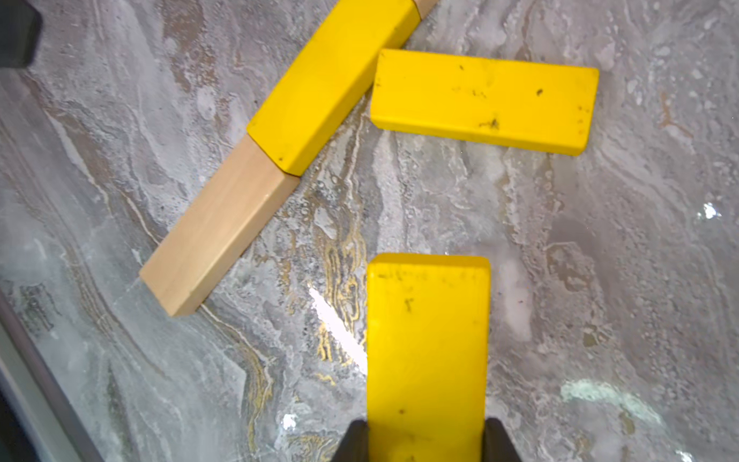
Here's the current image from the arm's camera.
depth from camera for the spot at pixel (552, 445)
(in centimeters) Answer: about 14 centimeters
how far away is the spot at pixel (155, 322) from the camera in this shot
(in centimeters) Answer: about 22 centimeters
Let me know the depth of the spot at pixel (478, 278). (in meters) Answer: about 0.08 meters
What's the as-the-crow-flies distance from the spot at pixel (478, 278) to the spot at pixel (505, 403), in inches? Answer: about 4 inches
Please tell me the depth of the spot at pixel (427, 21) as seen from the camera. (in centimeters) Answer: about 17 centimeters
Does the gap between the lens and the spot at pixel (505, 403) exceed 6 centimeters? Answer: yes
